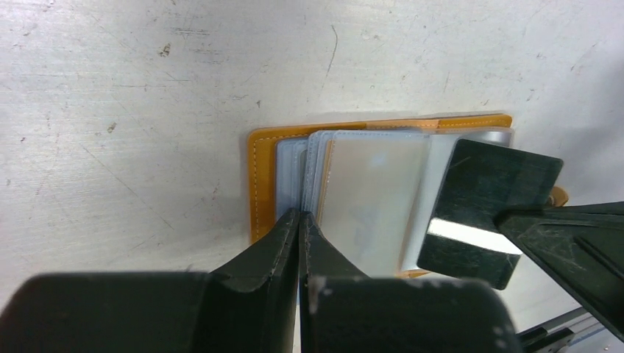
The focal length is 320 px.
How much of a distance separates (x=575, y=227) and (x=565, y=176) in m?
0.12

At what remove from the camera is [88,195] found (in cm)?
12.1

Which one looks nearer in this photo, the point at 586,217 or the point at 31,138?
the point at 31,138

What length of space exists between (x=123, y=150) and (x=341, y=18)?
100 millimetres

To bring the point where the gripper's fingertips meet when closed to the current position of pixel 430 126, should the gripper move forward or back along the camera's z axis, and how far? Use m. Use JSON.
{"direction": "forward", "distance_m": 0.021}

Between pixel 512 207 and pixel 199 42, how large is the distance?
0.18 m

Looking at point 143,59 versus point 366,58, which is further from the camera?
point 366,58

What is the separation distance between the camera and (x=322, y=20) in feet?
0.41

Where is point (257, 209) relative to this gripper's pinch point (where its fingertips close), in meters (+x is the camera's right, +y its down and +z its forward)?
(-0.020, -0.003, 0.002)

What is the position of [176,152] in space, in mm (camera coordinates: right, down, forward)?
(-54, -11, 127)

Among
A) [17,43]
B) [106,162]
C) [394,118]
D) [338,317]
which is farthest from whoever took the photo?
[394,118]

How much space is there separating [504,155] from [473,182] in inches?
0.84

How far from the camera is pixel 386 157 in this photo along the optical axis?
16.3 cm

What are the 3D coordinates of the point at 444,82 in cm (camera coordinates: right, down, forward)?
(7.0, -5.1, 16.4)

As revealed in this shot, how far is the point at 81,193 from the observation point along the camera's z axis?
0.393 feet

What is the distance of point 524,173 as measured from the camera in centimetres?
17.5

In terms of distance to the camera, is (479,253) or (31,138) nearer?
(31,138)

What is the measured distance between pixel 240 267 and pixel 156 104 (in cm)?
7.3

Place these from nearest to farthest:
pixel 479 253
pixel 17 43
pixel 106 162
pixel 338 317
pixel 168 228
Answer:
pixel 338 317 → pixel 17 43 → pixel 106 162 → pixel 168 228 → pixel 479 253

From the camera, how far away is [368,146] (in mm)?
156

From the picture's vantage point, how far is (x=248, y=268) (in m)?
0.08

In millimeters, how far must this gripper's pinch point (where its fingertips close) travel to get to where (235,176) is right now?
35

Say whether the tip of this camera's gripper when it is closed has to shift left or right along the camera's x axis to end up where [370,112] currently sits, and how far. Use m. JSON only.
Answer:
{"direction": "right", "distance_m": 0.034}

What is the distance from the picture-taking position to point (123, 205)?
0.420ft

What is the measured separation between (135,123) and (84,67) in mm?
23

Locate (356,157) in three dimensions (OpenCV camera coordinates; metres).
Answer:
(0.023, -0.011, 0.155)

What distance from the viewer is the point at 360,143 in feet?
0.50
